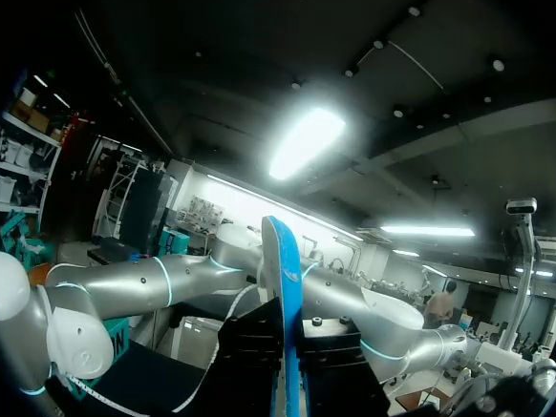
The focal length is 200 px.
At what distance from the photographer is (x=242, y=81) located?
1.899m

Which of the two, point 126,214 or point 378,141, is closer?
point 126,214

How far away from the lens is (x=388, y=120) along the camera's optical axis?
1697 mm

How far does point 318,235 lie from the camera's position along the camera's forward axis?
4.425 metres

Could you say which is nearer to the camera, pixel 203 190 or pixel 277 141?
pixel 277 141

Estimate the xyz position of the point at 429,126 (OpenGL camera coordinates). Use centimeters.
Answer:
(132.0, 76.8, -131.2)

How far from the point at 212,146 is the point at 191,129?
57.3cm

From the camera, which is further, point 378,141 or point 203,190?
point 203,190

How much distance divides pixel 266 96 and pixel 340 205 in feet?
9.986

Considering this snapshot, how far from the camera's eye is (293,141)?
2.078m

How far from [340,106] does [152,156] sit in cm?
380.6

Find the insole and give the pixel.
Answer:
[283, 293]

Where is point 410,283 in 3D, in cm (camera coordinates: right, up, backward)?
(352.8, -197.9, -428.0)

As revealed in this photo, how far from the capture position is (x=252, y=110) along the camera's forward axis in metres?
2.330

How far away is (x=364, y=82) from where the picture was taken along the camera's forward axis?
1412 millimetres

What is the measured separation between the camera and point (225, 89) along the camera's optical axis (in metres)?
2.071

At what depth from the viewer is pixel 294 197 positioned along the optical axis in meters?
4.256

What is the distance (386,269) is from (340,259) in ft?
4.321
